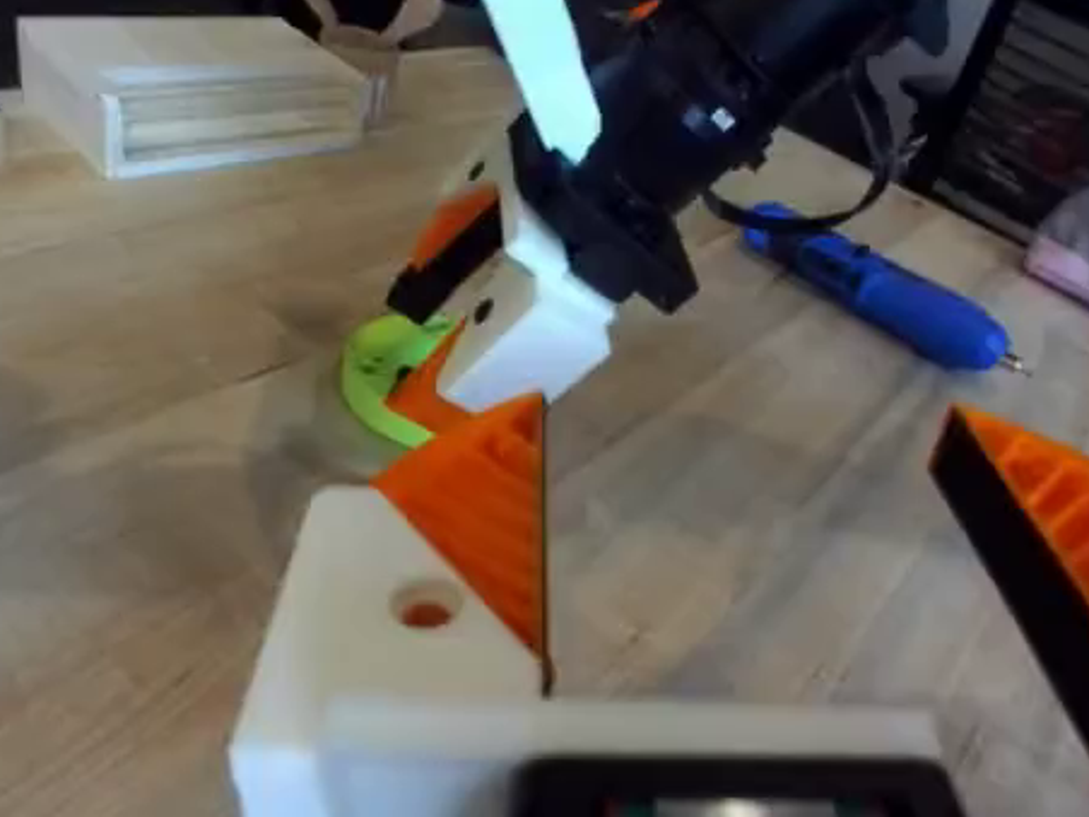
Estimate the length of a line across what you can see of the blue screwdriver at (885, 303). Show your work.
Physical size ≈ 4.3 cm
Opposite edges: (874, 325), (903, 269)
Size in the image = √((903 − 874)² + (325 − 269)²) = 63 px
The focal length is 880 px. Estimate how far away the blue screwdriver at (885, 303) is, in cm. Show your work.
Depth = focal length × physical size / size in the image = 880 × 4.3 / 63 = 60.1 cm
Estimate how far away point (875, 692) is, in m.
0.372
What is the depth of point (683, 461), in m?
0.461
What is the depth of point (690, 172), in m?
0.306
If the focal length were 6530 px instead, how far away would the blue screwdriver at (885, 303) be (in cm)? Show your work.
Depth = focal length × physical size / size in the image = 6530 × 4.3 / 63 = 445.7 cm
